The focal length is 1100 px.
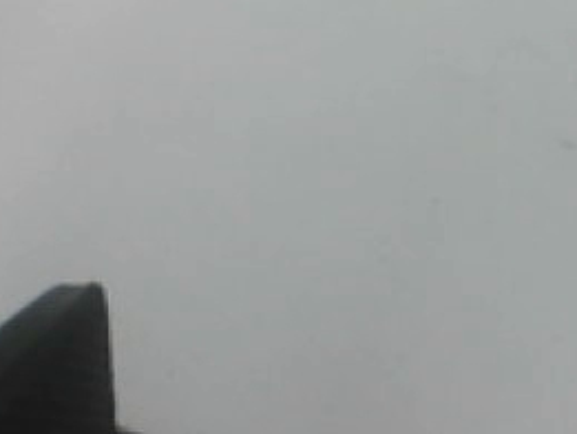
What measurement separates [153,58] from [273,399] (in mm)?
133

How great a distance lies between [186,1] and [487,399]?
7.24 inches

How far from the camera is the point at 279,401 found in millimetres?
360

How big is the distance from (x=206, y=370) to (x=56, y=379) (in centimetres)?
26.0

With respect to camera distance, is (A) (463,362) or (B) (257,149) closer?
(A) (463,362)

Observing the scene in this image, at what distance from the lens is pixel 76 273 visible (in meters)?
0.386

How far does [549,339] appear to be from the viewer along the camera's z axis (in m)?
0.352

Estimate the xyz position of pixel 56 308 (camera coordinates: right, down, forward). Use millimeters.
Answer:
(-22, 9, 115)

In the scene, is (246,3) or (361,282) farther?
(246,3)

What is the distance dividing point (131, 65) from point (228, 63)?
36 mm

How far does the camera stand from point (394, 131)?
0.386 metres

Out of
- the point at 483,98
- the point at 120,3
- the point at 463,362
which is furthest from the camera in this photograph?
the point at 120,3

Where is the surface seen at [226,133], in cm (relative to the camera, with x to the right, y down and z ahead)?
(-2.2, -2.9, 39.5)

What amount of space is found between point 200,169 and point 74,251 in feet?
0.161

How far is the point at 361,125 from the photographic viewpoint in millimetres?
389

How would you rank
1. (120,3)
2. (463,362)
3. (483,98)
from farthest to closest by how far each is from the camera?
(120,3), (483,98), (463,362)

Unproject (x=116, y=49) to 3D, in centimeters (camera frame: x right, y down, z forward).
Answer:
(-6.3, -6.2, 41.5)

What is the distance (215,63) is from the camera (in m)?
0.406

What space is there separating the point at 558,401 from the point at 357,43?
14.5 cm

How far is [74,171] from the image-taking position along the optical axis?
39.9 cm

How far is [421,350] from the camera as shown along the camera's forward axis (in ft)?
1.174

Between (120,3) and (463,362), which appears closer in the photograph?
(463,362)

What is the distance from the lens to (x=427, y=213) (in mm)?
373
